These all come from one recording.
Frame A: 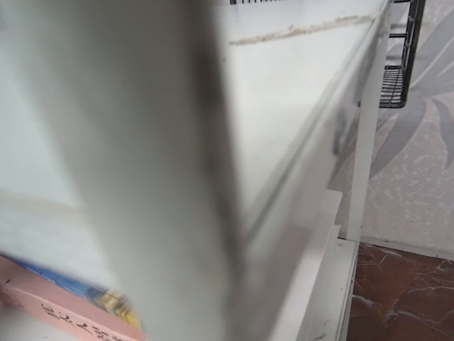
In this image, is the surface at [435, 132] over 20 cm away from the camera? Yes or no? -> Yes.
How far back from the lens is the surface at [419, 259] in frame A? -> 42.3 cm.
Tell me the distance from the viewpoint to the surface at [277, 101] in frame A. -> 7.1 cm.
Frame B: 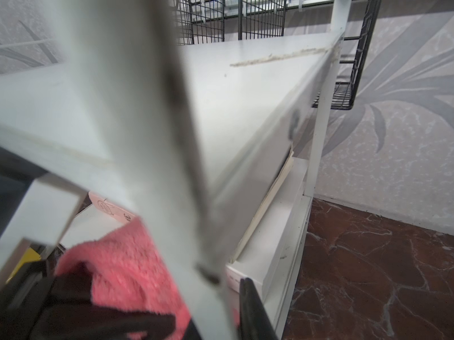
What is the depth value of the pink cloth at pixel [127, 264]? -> 13.5 cm.
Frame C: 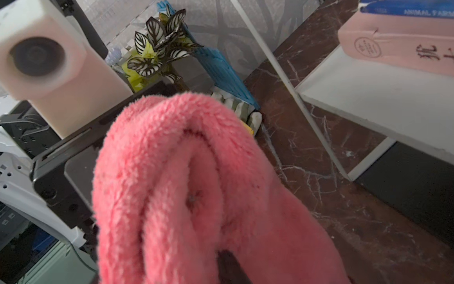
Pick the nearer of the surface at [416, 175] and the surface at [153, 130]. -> The surface at [153, 130].
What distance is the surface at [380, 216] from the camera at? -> 38.4 cm.
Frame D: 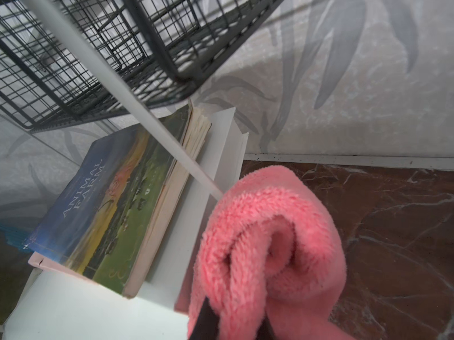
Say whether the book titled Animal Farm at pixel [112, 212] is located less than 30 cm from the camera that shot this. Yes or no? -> Yes.
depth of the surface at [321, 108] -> 31.4 cm.
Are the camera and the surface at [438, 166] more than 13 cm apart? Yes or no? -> Yes.
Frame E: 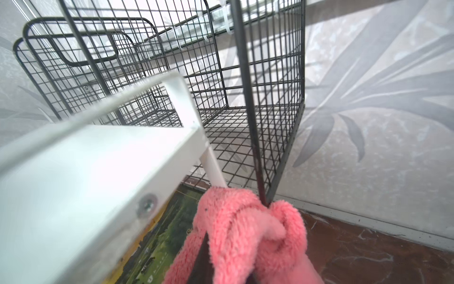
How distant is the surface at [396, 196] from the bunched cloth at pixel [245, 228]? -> 38.6 cm.
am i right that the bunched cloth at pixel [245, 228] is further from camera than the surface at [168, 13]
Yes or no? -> No.
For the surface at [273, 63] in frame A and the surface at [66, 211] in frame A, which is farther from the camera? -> The surface at [273, 63] in frame A.
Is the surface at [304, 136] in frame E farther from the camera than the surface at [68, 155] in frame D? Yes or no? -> No.
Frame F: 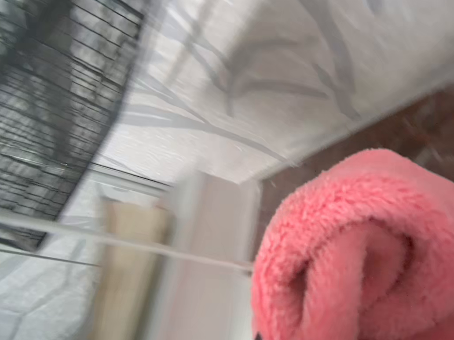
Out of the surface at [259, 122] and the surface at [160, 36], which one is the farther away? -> The surface at [259, 122].
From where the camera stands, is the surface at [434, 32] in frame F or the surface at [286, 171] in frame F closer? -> The surface at [434, 32] in frame F.
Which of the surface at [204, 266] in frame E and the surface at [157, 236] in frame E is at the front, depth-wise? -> The surface at [204, 266] in frame E.
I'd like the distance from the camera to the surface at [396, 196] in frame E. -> 28.9 cm.
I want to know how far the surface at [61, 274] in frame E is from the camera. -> 4.0 cm.
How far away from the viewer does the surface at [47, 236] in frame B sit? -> 9.7 cm.
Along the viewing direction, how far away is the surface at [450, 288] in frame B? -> 30.8 cm.
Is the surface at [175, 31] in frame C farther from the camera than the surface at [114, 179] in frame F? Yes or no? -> No.
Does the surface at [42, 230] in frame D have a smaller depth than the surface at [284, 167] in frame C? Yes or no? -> Yes.
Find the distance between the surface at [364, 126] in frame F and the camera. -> 35.4 cm.
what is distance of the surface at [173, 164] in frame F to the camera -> 75.5 cm.
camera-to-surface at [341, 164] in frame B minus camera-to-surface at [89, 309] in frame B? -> 33.4 cm.
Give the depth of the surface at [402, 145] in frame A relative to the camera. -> 42.7 cm.
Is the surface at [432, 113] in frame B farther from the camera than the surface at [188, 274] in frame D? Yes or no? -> Yes.
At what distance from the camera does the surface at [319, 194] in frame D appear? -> 32.3 cm.
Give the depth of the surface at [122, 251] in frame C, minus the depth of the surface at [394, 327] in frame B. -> -21.0 cm.
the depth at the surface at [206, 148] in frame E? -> 7.9 cm.
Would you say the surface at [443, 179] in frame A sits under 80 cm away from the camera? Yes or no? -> Yes.
